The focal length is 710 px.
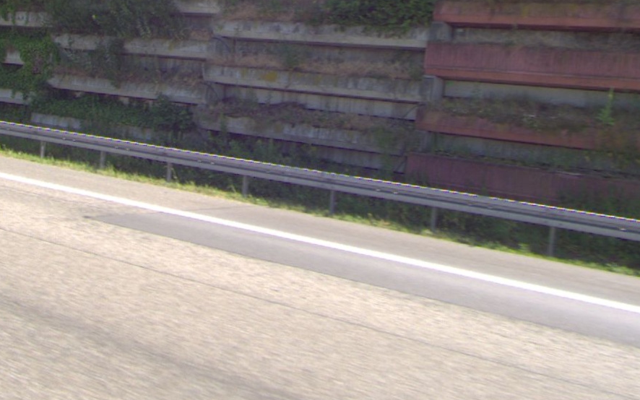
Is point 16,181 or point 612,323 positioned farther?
point 16,181

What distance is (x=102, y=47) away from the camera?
66.0 ft

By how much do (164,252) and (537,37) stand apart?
11.2 metres

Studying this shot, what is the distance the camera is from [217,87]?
19.2 meters

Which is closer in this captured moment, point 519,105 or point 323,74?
point 519,105

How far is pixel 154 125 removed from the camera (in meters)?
19.3

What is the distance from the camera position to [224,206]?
42.4 feet

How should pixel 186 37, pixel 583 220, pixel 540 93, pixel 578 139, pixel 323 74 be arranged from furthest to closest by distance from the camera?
pixel 186 37
pixel 323 74
pixel 540 93
pixel 578 139
pixel 583 220

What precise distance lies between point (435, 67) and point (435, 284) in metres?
9.14

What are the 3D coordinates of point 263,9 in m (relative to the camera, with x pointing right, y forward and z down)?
(-1.48, 18.19, -4.75)

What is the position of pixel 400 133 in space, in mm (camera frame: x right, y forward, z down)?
(1794, 16614, -1490)

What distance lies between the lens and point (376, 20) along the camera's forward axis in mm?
17142

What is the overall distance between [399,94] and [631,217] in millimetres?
5360

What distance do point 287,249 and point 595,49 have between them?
30.1ft

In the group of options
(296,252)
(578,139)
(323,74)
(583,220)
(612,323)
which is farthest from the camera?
(323,74)

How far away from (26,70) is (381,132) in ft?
39.7

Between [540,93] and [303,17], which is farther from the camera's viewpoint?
[303,17]

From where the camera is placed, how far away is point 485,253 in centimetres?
1157

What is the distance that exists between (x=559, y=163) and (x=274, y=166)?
592cm

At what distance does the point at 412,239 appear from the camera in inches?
472

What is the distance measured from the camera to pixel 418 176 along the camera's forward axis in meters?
16.3

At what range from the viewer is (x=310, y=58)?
1849 centimetres

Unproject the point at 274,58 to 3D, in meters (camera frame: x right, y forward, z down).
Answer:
(-1.18, 18.41, -3.55)
